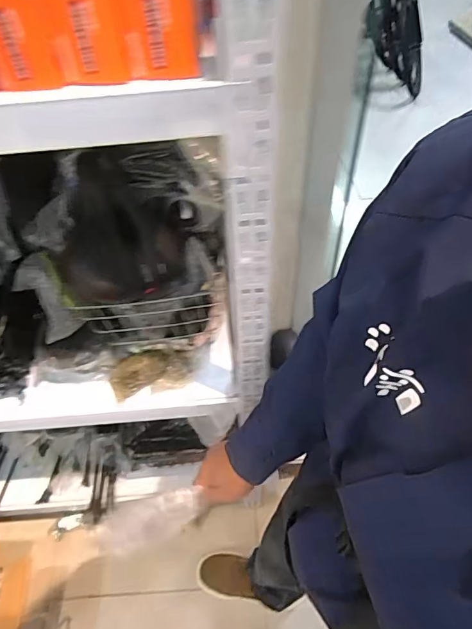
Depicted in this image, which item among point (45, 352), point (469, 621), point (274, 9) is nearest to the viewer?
point (469, 621)

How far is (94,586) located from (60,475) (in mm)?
319

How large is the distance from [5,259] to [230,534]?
3.331ft

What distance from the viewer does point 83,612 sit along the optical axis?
1.231m

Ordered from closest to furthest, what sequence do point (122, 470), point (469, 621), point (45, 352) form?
point (469, 621) → point (45, 352) → point (122, 470)

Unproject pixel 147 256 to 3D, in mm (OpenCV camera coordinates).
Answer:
(-139, -93, 658)

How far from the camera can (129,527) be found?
2.097 feet

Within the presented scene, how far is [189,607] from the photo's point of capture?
1240mm

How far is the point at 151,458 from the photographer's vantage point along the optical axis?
3.636 feet

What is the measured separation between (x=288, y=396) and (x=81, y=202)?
42.6 centimetres

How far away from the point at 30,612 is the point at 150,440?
563 mm

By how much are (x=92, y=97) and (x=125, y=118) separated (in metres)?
0.032

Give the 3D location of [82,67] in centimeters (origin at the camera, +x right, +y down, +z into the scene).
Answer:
(-13.3, -21.3, 34.1)

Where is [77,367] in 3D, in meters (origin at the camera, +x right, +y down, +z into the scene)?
(-0.296, 0.094, 0.802)

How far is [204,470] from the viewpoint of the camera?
2.242 ft

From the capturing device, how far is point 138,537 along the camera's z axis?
0.646 meters

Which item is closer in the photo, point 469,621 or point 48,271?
point 469,621

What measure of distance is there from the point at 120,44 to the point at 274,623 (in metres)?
1.350

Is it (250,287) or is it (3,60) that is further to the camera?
(250,287)

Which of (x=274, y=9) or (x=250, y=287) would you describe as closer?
(x=274, y=9)

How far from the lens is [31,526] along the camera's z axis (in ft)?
4.362

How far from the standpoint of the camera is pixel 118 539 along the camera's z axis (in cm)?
64.1

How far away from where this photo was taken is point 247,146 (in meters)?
0.397
